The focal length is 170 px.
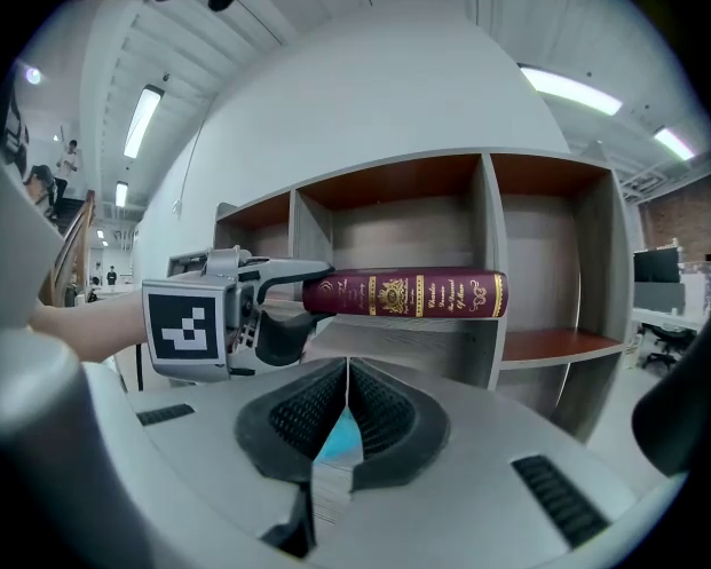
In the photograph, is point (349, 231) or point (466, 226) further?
point (349, 231)

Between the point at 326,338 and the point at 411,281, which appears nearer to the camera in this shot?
the point at 411,281

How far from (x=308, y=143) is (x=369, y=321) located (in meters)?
0.55

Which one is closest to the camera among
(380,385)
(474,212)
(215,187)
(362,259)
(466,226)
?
(380,385)

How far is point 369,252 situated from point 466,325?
0.24 metres

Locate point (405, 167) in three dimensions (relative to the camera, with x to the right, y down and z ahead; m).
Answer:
(0.076, -0.174, 0.222)

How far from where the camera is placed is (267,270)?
155mm

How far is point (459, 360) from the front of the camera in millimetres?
300

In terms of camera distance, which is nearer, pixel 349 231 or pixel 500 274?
pixel 500 274

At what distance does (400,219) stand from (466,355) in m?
0.30

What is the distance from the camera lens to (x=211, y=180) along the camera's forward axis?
66.6cm

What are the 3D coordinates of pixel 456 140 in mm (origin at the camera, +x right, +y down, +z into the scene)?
(232, -326, 287)

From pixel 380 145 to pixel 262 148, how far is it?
0.49 meters

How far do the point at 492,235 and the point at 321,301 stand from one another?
22.9 centimetres

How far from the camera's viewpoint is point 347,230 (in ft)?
1.25

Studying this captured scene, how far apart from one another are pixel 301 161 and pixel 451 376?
68.3cm

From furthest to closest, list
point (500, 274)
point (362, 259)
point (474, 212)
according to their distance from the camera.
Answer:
point (362, 259) > point (474, 212) > point (500, 274)

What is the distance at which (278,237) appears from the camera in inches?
18.12

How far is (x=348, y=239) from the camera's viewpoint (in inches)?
15.01

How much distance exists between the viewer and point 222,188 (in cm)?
61.3

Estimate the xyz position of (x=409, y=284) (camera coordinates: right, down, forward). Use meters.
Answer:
(0.054, 0.000, 0.169)

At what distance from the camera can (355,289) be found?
18.5cm

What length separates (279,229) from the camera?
1.502 feet
